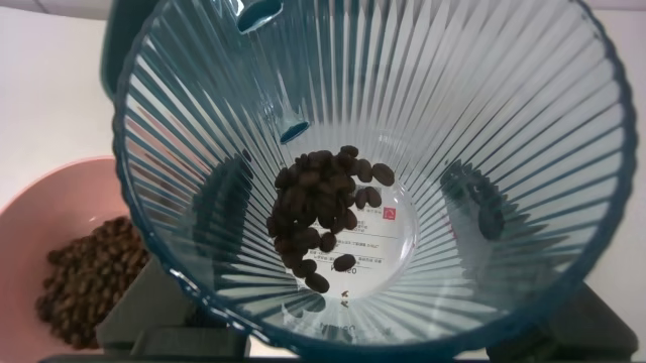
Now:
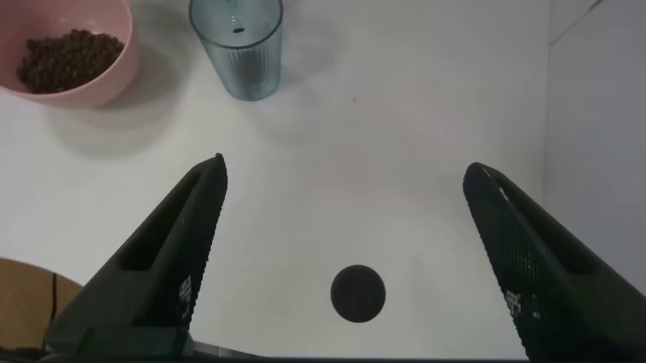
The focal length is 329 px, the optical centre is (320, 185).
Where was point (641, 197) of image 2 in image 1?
out of view
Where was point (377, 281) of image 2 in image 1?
out of view
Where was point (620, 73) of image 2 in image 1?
out of view
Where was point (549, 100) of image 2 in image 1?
out of view
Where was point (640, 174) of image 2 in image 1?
out of view
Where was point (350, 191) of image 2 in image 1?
out of view
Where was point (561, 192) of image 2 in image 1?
out of view
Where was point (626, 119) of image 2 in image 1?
out of view
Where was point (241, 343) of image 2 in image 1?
out of view
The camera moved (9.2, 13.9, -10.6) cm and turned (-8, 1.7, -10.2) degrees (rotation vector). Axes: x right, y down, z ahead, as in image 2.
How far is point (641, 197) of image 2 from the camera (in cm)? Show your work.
Same point in image 1: out of view, so can't triangulate
Depth by eye ≈ 28.4 cm
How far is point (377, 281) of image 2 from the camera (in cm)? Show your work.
Same point in image 1: out of view, so can't triangulate
Depth by eye ≈ 35.6 cm
